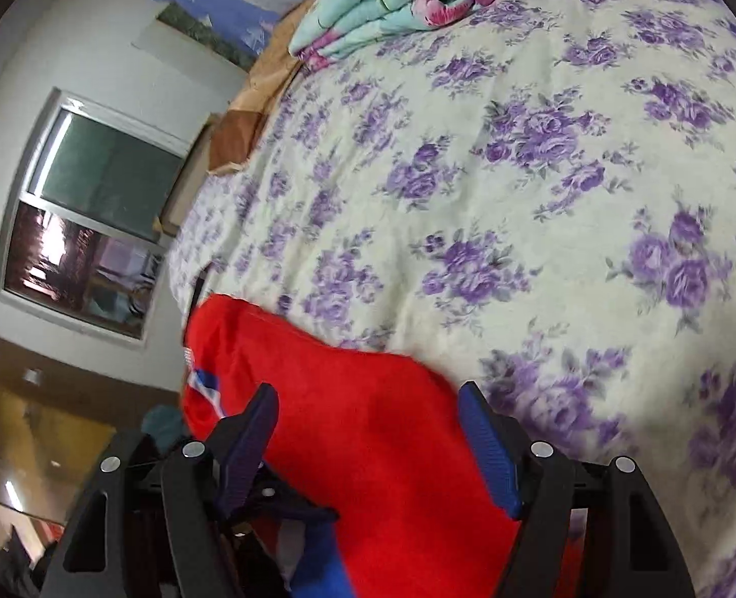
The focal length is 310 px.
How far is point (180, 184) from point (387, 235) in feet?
5.024

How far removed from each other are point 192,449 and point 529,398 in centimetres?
12.5

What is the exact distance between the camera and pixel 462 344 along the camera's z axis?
0.482ft

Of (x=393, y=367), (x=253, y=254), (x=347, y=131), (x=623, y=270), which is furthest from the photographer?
(x=253, y=254)

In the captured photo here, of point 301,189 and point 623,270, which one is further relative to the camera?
point 301,189

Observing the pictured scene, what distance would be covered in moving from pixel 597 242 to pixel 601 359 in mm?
51

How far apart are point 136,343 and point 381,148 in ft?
6.973

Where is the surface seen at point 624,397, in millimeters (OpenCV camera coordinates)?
(99, 37, 85)

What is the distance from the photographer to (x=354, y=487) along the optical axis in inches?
5.27

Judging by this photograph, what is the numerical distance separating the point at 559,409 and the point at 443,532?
0.070m

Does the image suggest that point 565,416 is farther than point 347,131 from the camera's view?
No

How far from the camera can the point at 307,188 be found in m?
0.302

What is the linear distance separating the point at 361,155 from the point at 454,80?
100mm

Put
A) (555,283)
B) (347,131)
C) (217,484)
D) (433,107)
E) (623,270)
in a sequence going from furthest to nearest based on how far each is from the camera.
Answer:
(347,131), (433,107), (555,283), (623,270), (217,484)

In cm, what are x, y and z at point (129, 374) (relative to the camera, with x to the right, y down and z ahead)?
(-164.4, 50.2, 164.1)

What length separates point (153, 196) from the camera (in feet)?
4.427

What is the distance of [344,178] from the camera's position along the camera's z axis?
251 mm

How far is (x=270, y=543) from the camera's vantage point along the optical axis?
0.157 meters

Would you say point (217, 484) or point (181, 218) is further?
point (181, 218)

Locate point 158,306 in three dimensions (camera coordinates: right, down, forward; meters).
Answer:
(-1.344, 0.037, 1.677)

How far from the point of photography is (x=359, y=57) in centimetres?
32.8

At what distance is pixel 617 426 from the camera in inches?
3.29

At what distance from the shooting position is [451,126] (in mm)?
176
